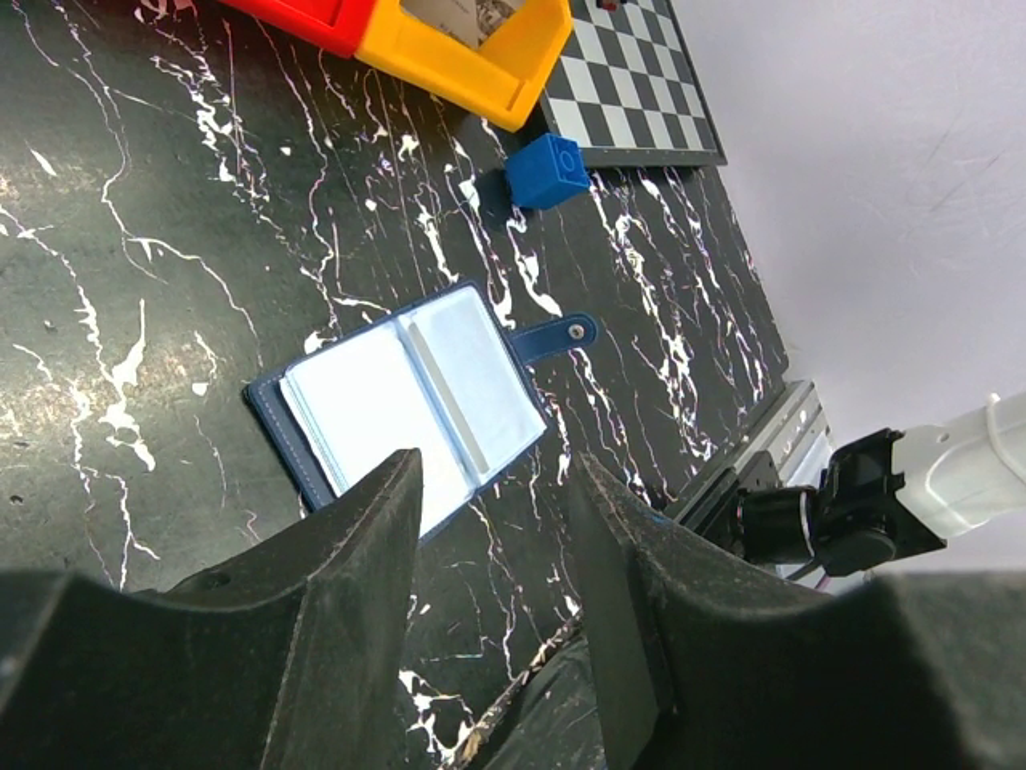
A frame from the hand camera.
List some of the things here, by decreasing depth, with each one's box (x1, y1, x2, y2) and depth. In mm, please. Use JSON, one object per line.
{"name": "black and white chessboard", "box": [540, 0, 725, 167], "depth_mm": 525}
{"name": "blue cube", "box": [505, 133, 590, 210], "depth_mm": 388}
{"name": "yellow plastic bin", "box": [356, 0, 572, 130], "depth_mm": 355}
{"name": "open blue notebook", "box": [245, 284, 598, 536], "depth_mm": 319}

